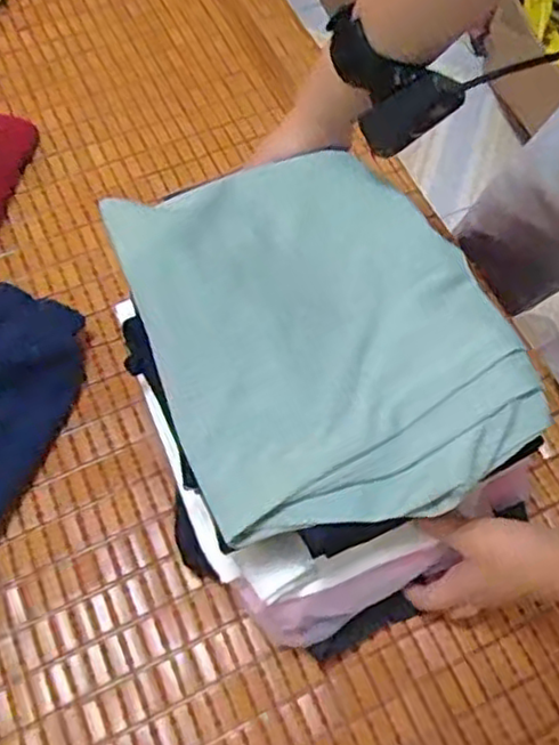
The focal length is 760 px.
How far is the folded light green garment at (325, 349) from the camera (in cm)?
49.7
